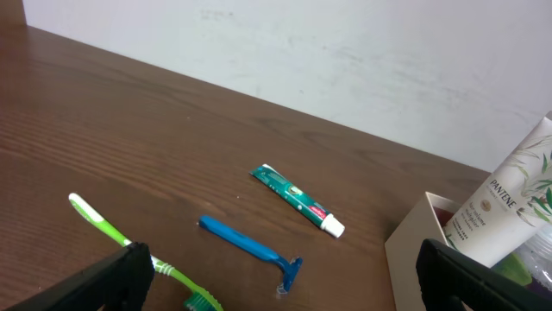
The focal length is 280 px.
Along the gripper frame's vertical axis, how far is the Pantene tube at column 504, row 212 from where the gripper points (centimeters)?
Move 7.4 cm down.
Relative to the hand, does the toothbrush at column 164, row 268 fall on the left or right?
Hmm, left.
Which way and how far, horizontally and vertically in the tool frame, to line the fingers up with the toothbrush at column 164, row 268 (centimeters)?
Shift 10.0 cm left and 12.5 cm down.
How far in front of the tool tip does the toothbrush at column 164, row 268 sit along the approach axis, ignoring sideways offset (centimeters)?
Still 10.7 cm.
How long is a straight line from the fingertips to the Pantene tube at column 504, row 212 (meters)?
The Pantene tube at column 504, row 212 is 0.239 m away.
